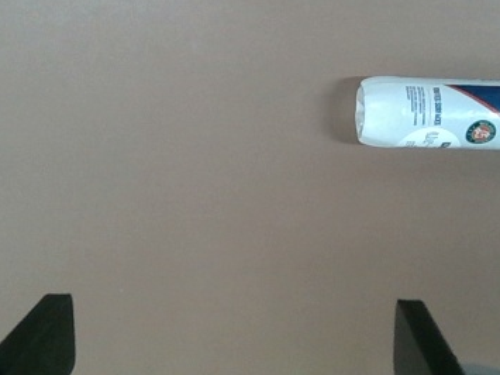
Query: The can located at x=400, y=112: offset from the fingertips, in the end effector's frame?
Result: right 14.0 centimetres, then up 4.1 centimetres, then forward 38.3 centimetres
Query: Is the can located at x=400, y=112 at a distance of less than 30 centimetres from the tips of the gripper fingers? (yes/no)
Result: no
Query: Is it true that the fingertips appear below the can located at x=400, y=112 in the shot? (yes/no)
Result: yes
